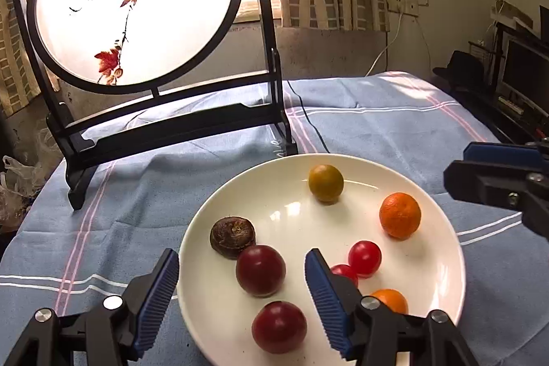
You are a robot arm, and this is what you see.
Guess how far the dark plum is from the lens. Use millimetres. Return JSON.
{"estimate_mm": 182}

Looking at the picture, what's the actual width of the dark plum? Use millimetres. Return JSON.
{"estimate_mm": 40}

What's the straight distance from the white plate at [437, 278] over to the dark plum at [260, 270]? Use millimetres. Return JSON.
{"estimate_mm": 163}

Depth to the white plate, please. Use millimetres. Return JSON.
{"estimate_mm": 164}

